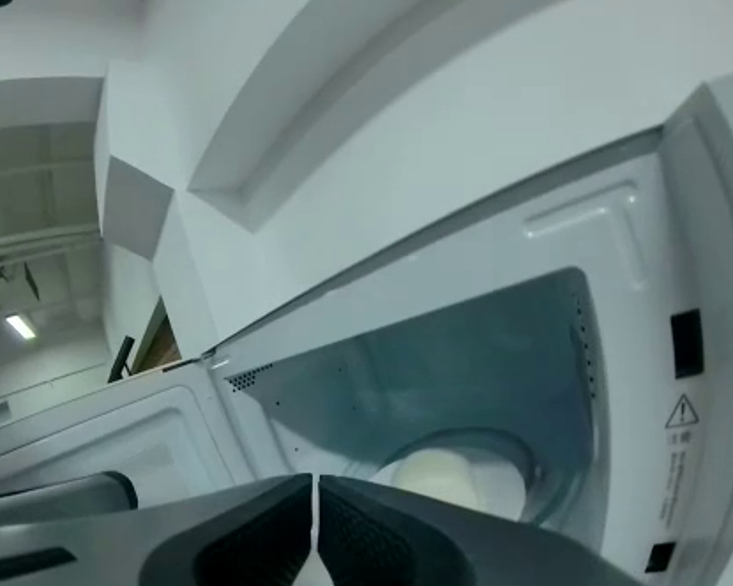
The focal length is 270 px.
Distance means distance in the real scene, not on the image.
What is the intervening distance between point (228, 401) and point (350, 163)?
47.8 cm

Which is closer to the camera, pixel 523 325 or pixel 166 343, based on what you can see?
pixel 523 325

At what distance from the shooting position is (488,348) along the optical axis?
0.350 meters

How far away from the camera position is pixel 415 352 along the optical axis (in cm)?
41.4

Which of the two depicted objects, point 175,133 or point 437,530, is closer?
point 437,530

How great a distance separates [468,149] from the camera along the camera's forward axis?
0.399 m

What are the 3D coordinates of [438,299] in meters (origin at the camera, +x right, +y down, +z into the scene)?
(0.030, 0.002, 0.111)

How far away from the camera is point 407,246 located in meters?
0.115

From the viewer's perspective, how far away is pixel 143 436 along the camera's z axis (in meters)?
0.163

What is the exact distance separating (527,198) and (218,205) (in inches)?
30.18

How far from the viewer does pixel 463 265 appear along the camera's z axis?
0.104 m

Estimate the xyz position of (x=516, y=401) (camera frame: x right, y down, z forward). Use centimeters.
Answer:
(20.8, 13.7, 32.4)

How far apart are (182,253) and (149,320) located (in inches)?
37.31

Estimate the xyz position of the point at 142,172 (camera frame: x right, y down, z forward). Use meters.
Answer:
(-0.552, -0.344, 0.534)

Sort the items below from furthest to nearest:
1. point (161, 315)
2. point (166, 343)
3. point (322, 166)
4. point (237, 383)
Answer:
point (166, 343) > point (161, 315) > point (322, 166) > point (237, 383)

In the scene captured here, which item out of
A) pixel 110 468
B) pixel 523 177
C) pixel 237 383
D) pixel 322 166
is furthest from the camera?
pixel 322 166

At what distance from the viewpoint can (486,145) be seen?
0.384m

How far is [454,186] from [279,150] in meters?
0.437

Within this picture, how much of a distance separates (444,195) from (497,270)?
373 millimetres

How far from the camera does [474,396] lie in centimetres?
36.1

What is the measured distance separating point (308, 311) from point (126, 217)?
902 mm

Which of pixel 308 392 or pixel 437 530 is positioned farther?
pixel 308 392

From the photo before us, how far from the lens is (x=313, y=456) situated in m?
0.299
